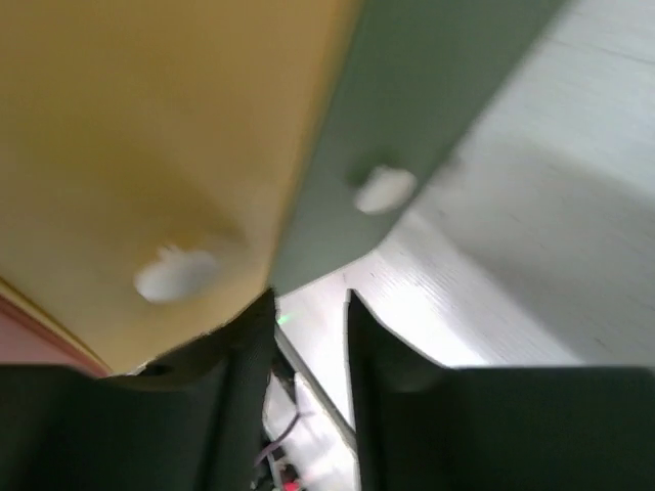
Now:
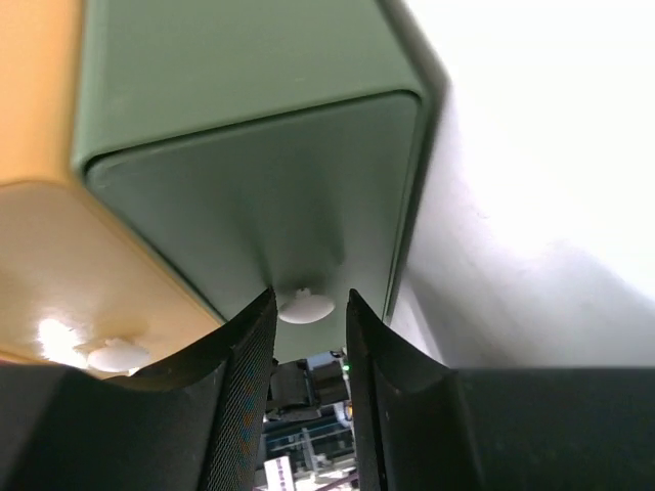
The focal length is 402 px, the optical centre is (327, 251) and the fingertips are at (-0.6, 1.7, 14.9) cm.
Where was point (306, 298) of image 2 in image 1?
[382, 175]
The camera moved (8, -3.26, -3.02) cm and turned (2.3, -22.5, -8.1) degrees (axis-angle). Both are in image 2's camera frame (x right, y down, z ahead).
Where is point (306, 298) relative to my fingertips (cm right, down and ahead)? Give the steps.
Match in image 1: (382, 175)
Lens distortion: small
Corrected for the turn = (382, 175) rotated by (-2.3, 22.5, 8.1) degrees = (572, 204)
Shift in x = 572 - 306 = 266 px
Pixels from centre = 572 - 327 = 245 px
Depth = (focal length * move right - pixels from centre * move ahead) / shift = (402 * 8 - 245 * (-3.02)) / 266 = (3216 - (-739.9)) / 266 = 3955.9 / 266 = 14.9 cm
Right of the camera = (x - centre x) * depth / focal length = (306 - 327) * 14.9 / 402 = -0.8 cm
Down from the camera = (y - centre y) * depth / focal length = (298 - 251) * 14.9 / 402 = 1.7 cm
From the fingertips = (right, down, depth) - fingertips = (-0.8, 1.7, 14.9) - (-0.6, 1.7, 14.9) = (-0.2, 0.0, 0.0) cm
Between the fingers? yes
